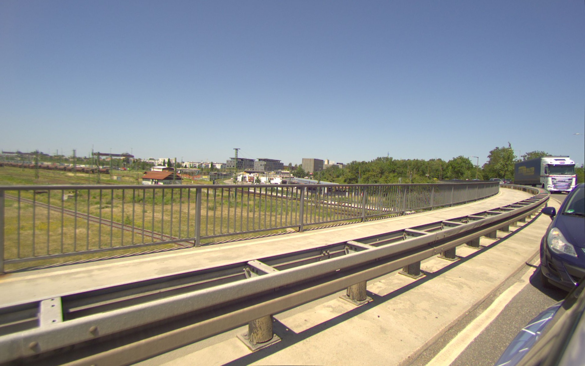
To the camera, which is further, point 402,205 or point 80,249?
point 80,249

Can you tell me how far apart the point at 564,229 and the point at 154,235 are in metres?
45.3

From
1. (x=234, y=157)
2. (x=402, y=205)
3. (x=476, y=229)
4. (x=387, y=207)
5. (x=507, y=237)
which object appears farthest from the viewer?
(x=234, y=157)

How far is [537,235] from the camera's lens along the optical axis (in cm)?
753

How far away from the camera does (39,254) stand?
100ft

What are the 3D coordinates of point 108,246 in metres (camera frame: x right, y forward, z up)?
(-20.14, 33.93, -7.27)

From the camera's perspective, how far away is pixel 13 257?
96.1ft

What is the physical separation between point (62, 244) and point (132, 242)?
23.8 ft

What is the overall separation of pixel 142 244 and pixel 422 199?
34.3m

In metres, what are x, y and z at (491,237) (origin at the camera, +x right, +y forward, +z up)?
(4.55, 6.80, -1.26)

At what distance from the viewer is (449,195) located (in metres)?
12.6

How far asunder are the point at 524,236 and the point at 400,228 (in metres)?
2.92

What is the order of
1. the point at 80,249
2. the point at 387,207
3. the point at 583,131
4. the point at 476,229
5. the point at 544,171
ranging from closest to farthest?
1. the point at 476,229
2. the point at 387,207
3. the point at 80,249
4. the point at 544,171
5. the point at 583,131

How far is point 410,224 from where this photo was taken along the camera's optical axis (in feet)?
26.0

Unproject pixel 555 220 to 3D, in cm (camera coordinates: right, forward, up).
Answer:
(391, 443, -57)

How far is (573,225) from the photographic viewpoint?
3.89 metres

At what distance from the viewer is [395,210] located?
30.3 feet

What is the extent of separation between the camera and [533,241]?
6.85 meters

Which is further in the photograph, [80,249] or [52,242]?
[52,242]

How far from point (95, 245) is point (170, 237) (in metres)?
9.05

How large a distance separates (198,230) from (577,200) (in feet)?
144

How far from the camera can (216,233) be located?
43.0 meters

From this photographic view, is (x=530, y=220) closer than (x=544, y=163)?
Yes
